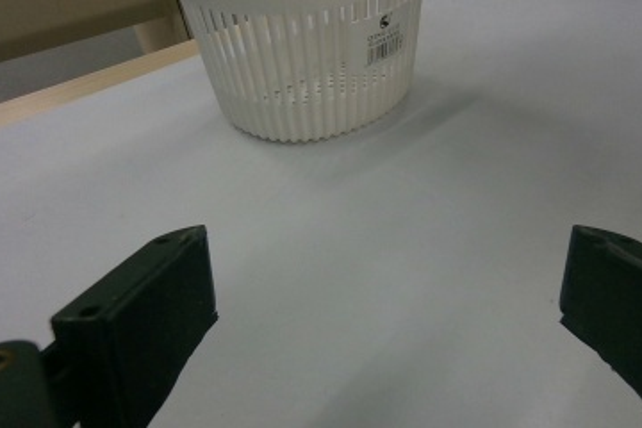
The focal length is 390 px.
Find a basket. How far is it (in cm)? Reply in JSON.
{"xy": [304, 68], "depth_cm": 22.2}
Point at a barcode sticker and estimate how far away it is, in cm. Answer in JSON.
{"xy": [384, 43], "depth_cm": 22.7}
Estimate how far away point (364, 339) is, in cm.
16.4
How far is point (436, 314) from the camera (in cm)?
17.1
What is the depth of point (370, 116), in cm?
25.8
